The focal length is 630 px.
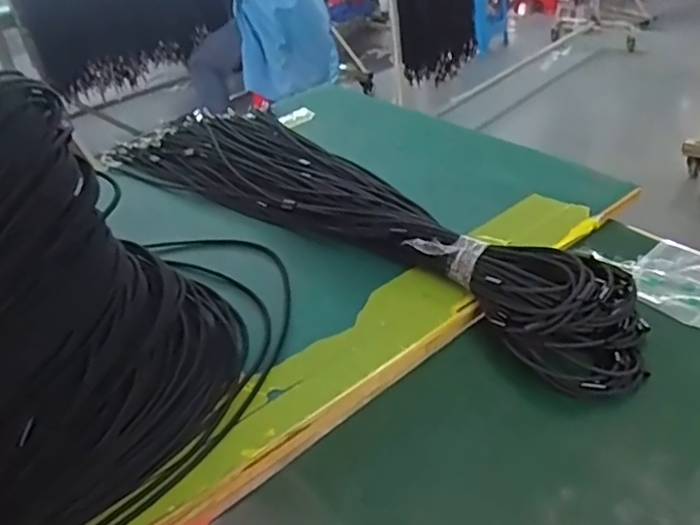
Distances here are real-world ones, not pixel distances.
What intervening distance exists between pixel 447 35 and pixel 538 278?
77.22 inches

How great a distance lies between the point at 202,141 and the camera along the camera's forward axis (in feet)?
2.938

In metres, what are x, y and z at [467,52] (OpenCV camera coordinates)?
(0.460, -0.820, 2.435)

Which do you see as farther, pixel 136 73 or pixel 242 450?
pixel 136 73

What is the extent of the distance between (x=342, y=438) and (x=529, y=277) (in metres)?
0.208

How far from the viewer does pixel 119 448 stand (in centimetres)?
45.6

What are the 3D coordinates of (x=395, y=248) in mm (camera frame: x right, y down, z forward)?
(45, -14, 623)

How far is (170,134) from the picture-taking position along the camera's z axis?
0.945 meters

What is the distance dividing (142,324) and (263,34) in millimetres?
2008

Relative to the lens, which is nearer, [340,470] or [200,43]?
[340,470]

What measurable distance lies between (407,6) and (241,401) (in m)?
1.950

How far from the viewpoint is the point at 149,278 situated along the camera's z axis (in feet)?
1.729

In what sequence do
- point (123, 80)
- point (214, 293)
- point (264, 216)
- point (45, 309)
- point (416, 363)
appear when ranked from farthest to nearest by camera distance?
point (123, 80)
point (264, 216)
point (214, 293)
point (416, 363)
point (45, 309)

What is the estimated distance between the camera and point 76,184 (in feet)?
1.474

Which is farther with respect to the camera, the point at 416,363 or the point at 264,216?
the point at 264,216

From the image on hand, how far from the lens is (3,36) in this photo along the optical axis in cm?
216.5

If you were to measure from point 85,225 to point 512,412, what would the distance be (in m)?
0.349

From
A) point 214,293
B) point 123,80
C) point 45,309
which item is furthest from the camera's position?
point 123,80

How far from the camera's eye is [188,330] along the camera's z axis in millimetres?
530

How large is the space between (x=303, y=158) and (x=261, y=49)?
5.408 feet

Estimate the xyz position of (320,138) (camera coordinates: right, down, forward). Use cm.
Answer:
(-4.1, -17.8, 90.4)

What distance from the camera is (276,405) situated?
0.501 metres

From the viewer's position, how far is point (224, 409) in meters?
0.502
